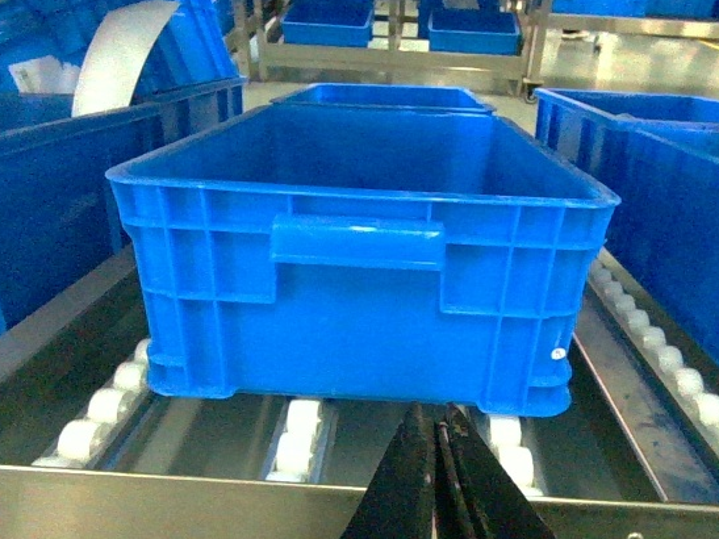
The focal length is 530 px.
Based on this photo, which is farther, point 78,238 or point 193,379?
point 78,238

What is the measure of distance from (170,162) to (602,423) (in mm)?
368

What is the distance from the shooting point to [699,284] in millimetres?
475

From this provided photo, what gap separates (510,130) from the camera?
59.9cm

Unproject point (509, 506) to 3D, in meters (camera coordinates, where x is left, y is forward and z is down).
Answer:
(-0.021, 0.071, 0.033)

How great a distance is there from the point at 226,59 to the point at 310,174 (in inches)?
17.91

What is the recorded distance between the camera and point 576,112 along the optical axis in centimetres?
84.3

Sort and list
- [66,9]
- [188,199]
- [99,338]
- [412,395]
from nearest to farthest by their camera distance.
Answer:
[188,199], [412,395], [99,338], [66,9]

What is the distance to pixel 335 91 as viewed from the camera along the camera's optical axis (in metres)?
1.11

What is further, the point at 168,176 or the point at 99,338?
the point at 99,338

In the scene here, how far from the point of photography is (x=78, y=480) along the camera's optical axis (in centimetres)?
30.3

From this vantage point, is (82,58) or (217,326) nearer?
(217,326)

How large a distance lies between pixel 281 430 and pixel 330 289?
0.11 metres

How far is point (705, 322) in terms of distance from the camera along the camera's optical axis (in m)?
0.46

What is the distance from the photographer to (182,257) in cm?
34.3

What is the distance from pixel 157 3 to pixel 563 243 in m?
0.60

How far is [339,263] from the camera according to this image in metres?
0.32

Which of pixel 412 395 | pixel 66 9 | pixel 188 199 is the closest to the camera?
pixel 188 199

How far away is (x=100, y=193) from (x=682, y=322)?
616 mm

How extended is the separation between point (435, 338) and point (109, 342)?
0.31m

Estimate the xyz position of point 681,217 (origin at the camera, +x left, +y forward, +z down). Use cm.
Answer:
(-32.3, 51.4, -5.2)

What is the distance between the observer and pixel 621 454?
0.33 metres

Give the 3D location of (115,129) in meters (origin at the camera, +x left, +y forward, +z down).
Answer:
(0.272, 0.610, -0.156)
